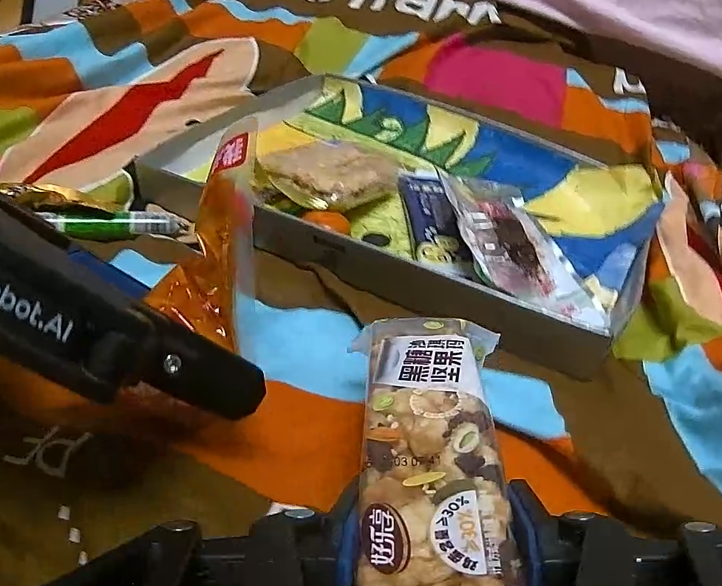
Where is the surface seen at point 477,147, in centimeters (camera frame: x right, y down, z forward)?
(10.3, -13.5, 48.8)

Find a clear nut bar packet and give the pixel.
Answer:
[431,464]

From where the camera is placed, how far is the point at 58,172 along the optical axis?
0.377 m

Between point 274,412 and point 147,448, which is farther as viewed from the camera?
point 274,412

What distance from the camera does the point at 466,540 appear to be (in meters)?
0.099

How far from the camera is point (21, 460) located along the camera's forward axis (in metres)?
0.159

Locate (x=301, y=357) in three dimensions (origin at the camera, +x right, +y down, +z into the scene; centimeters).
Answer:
(-2.7, 2.9, 25.0)

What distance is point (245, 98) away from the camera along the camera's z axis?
20.04 inches

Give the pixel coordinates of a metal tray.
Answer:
(434, 309)

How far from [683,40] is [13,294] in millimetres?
699

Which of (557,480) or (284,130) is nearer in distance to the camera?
(557,480)

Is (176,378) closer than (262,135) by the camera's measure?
Yes

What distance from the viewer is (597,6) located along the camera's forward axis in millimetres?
575

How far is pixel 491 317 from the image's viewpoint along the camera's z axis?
28.1 centimetres

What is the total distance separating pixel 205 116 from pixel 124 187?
0.443 feet

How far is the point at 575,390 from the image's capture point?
25.5 cm

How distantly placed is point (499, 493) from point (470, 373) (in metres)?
0.044

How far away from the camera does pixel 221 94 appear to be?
1.663ft
